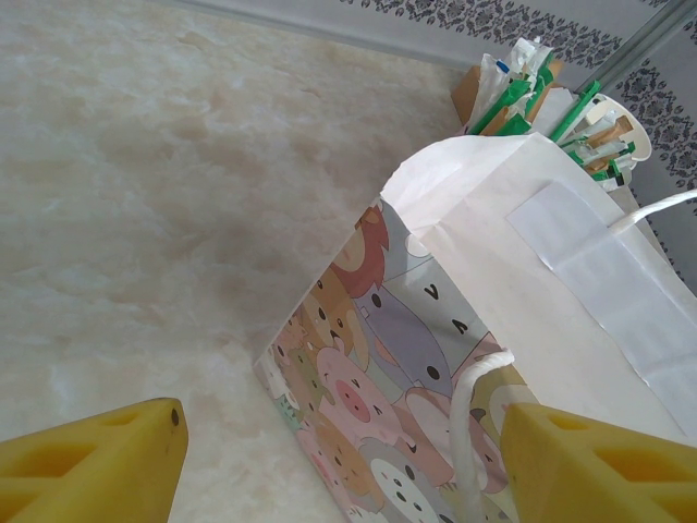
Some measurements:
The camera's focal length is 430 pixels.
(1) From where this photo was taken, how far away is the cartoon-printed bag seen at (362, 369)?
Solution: 21.0cm
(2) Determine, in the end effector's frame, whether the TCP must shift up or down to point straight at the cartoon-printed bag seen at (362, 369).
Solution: down
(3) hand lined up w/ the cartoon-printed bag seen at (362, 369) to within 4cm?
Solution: no
